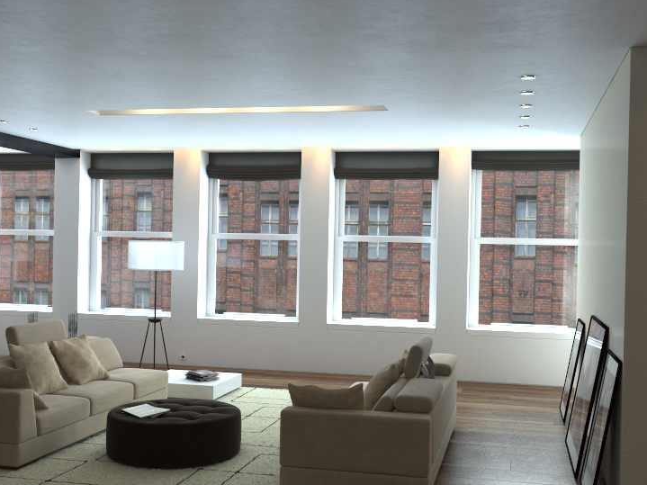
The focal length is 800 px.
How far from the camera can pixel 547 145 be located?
975 centimetres

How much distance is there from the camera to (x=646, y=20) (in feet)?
14.7

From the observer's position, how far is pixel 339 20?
183 inches

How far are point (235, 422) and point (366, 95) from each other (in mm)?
2947

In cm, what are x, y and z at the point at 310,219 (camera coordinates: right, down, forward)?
(-17, -31, 1069)

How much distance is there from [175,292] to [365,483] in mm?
6455

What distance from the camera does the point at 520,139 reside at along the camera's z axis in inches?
365

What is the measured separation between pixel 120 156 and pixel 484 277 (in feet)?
18.0

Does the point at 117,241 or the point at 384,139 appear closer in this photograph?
the point at 384,139

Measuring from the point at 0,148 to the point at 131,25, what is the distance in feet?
24.2

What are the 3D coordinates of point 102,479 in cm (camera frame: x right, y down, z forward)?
(-155, 166, 562)

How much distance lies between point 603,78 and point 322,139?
4.25m

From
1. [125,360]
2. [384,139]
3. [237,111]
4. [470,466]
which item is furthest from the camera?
[125,360]

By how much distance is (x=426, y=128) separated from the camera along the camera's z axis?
8.61 m

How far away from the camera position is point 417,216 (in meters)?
10.7

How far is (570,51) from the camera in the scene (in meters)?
5.21

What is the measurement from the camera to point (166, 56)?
5631 millimetres

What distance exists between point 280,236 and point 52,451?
541cm

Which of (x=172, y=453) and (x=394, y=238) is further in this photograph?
(x=394, y=238)

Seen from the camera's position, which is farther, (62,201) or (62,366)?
(62,201)

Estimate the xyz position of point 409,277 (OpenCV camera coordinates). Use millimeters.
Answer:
(1163, 472, 10708)

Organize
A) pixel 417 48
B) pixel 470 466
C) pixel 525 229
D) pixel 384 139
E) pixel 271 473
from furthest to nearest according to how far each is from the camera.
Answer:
pixel 525 229
pixel 384 139
pixel 470 466
pixel 271 473
pixel 417 48

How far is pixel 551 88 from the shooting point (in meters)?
6.39
